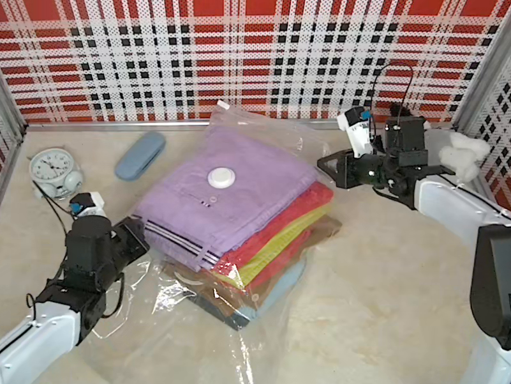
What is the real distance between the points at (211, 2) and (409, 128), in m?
0.509
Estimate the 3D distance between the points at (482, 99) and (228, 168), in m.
0.703
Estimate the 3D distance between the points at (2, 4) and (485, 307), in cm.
104.2
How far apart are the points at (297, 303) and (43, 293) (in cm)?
48.1
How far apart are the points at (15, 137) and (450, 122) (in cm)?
117.9
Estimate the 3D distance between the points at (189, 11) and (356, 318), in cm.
73.5
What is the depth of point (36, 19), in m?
1.039
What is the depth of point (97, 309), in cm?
65.8
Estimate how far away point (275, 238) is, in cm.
86.3
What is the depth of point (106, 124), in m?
1.292
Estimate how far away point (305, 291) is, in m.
0.933
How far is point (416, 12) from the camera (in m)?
1.028
